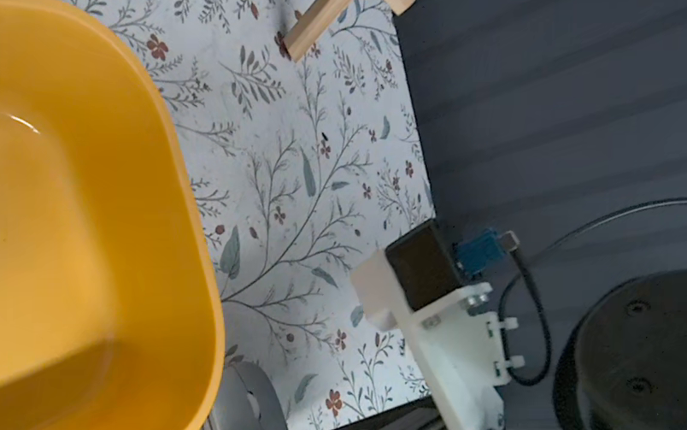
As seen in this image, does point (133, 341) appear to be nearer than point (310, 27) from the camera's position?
Yes

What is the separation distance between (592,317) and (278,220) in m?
0.25

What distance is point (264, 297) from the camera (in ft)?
1.19

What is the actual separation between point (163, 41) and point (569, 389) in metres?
0.27

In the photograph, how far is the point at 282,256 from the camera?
0.39m

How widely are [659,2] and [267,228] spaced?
1.302 feet

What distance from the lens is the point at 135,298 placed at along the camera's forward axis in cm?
24.8

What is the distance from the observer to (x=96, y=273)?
253 mm

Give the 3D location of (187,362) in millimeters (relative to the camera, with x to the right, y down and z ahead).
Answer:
(-66, 58, 230)

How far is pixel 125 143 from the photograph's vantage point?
238 mm

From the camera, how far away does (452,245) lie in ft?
0.84

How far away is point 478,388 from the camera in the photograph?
25.0 centimetres

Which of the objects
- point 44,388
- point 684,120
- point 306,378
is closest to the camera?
point 44,388

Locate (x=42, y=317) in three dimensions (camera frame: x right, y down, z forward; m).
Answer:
(-0.131, 0.041, 0.228)

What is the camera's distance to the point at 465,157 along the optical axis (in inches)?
25.80

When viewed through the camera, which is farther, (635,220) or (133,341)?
(635,220)

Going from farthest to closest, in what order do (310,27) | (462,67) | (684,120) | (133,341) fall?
(462,67), (684,120), (310,27), (133,341)

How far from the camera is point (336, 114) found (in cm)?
48.7

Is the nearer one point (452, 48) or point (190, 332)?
point (190, 332)

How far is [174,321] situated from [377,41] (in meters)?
0.40

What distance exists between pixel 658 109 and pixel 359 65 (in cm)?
26.3

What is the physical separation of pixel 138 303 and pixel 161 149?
0.217ft

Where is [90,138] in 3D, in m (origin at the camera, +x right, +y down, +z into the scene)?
(-0.110, -0.030, 0.242)
